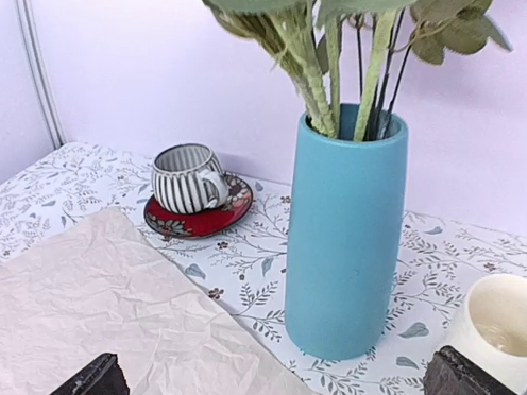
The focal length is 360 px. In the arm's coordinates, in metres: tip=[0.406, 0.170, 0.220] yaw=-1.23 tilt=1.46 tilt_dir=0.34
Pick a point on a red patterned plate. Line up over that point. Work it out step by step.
Red patterned plate: pixel (202, 224)
Where the gripper would land: below the picture
Error right in the picture ≈ -0.106 m
Error up in the picture ≈ 0.337 m
Picture right, in the arm's axes = (cos(yaw), sin(yaw)) = (cos(-1.23), sin(-1.23)) = (0.334, -0.942)
Picture up, in the arm's axes = (-sin(yaw), cos(yaw)) = (0.942, 0.334)
Move = error right * picture right + error up * picture up = -0.106 * (0.334, -0.942) + 0.337 * (0.942, 0.334) = (0.282, 0.212) m
New position = tip + move = (0.406, 0.170) + (0.282, 0.212) = (0.688, 0.382) m
Distance to move = sqrt(0.282^2 + 0.212^2) = 0.353 m
Lined up before moving (within 0.02 m)? 0.353 >= 0.02, so no
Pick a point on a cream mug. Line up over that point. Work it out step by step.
Cream mug: pixel (509, 327)
Where the gripper would land: below the picture
Error right in the picture ≈ 0.197 m
Error up in the picture ≈ 0.101 m
Picture right, in the arm's axes = (cos(yaw), sin(yaw)) = (cos(-1.23), sin(-1.23)) = (0.334, -0.942)
Picture up, in the arm's axes = (-sin(yaw), cos(yaw)) = (0.942, 0.334)
Move = error right * picture right + error up * picture up = 0.197 * (0.334, -0.942) + 0.101 * (0.942, 0.334) = (0.161, -0.152) m
New position = tip + move = (0.406, 0.170) + (0.161, -0.152) = (0.567, 0.018) m
Distance to move = sqrt(0.161^2 + (-0.152)^2) = 0.221 m
Lined up before moving (within 0.02 m)? 0.221 >= 0.02, so no
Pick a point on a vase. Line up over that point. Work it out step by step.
Vase: pixel (349, 184)
Where the gripper would land: below the picture
Error right in the picture ≈ 0.045 m
Error up in the picture ≈ 0.129 m
Picture right, in the arm's axes = (cos(yaw), sin(yaw)) = (cos(-1.23), sin(-1.23)) = (0.334, -0.942)
Picture up, in the arm's axes = (-sin(yaw), cos(yaw)) = (0.942, 0.334)
Move = error right * picture right + error up * picture up = 0.045 * (0.334, -0.942) + 0.129 * (0.942, 0.334) = (0.137, 0.001) m
New position = tip + move = (0.406, 0.170) + (0.137, 0.001) = (0.543, 0.171) m
Distance to move = sqrt(0.137^2 + 0.001^2) = 0.137 m
Lined up before moving (within 0.02 m)? 0.137 >= 0.02, so no
